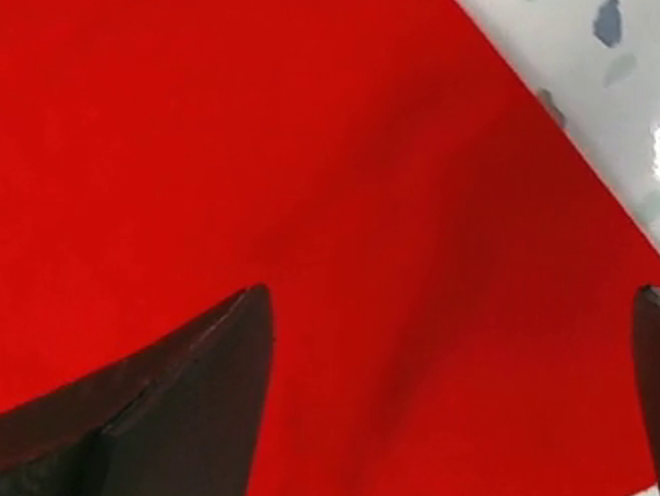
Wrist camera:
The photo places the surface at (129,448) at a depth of 3.5 inches.
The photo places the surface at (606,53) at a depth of 6.9 inches.
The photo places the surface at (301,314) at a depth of 8.4 inches.
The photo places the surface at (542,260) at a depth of 7.6 inches.
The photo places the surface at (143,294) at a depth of 8.7 inches.
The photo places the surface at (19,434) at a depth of 3.4 inches.
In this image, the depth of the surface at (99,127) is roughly 8.2 inches.
